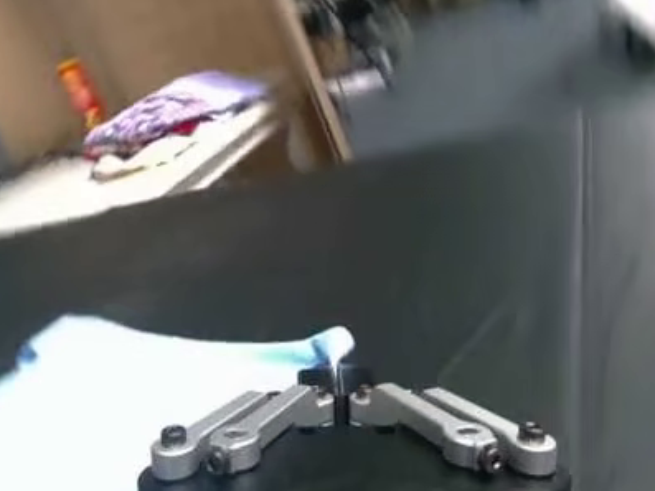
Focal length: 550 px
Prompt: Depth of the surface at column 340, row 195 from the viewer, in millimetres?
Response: Somewhere near 390 millimetres.

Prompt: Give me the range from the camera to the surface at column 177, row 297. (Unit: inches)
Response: 15.9 inches, roughly.

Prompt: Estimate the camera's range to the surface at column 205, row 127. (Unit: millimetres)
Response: Its depth is about 915 millimetres.

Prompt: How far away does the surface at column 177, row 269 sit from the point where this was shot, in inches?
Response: Somewhere near 17.4 inches.

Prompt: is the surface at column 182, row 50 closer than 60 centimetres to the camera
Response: no

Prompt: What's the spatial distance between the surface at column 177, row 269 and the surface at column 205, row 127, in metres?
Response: About 0.529 metres, straight-line.

